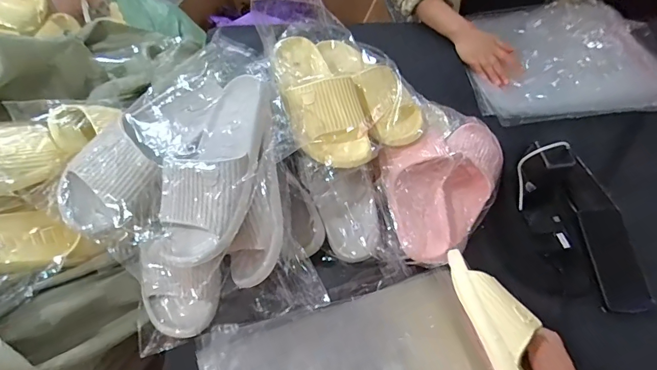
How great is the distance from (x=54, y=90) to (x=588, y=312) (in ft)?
3.138

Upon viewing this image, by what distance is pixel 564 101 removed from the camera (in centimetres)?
87.8

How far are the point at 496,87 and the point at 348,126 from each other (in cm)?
43.7

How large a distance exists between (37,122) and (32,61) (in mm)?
146

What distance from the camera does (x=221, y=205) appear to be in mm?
512

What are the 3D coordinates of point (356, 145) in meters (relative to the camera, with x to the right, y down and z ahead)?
(0.042, -0.058, 0.611)

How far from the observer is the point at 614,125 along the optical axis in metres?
0.837

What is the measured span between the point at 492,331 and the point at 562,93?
655 mm

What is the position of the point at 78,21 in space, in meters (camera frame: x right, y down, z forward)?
(-0.669, -0.439, 1.095)

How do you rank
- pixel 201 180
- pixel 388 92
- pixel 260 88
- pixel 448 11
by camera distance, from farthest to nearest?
1. pixel 448 11
2. pixel 388 92
3. pixel 260 88
4. pixel 201 180

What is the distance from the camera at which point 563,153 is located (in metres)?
0.616

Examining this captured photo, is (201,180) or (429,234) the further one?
(429,234)

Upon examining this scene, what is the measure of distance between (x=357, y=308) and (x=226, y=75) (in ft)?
1.305

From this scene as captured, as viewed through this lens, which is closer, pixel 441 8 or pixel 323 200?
pixel 323 200

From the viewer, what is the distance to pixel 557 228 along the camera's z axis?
0.672 m

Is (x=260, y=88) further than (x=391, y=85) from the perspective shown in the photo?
No

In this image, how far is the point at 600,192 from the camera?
719mm

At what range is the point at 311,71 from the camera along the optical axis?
68.1 cm

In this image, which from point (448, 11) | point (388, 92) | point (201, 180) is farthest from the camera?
point (448, 11)

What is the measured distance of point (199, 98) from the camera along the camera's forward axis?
1.905 feet

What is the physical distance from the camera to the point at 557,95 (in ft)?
2.852

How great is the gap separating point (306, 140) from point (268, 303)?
24.1cm

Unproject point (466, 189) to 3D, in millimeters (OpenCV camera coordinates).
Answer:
(231, 7, 683)
